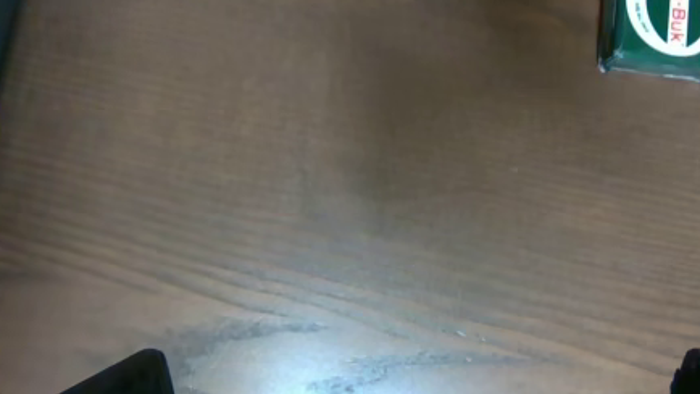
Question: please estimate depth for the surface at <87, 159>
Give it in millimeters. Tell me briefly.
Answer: Somewhere near 300 mm.

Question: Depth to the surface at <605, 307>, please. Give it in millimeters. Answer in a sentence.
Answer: It's roughly 264 mm from the lens.

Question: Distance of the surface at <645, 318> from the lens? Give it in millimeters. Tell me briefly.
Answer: Approximately 261 mm.

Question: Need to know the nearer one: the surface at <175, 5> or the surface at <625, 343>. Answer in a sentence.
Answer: It looks like the surface at <625, 343> is nearer.

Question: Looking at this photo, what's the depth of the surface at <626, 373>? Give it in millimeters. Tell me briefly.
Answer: Looks like 260 mm.

